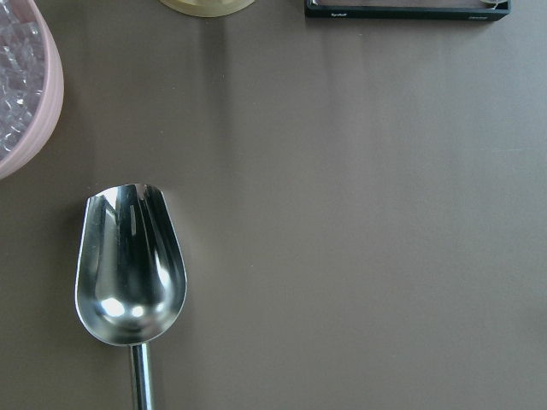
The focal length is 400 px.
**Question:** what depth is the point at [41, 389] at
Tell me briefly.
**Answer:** 37.5 cm.

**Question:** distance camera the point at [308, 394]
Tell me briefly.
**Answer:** Close to 39.3 cm.

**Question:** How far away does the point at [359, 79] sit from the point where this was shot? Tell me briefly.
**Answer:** I'd estimate 40.5 cm.

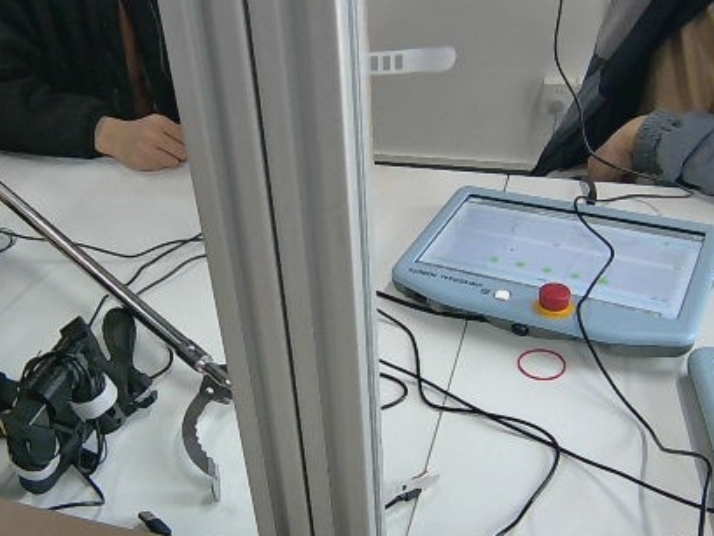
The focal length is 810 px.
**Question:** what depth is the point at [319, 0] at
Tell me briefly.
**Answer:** 24.7 cm.

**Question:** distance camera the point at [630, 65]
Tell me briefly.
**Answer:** Close to 122.3 cm.

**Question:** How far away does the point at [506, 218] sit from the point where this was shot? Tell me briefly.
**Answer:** I'd estimate 92.9 cm.

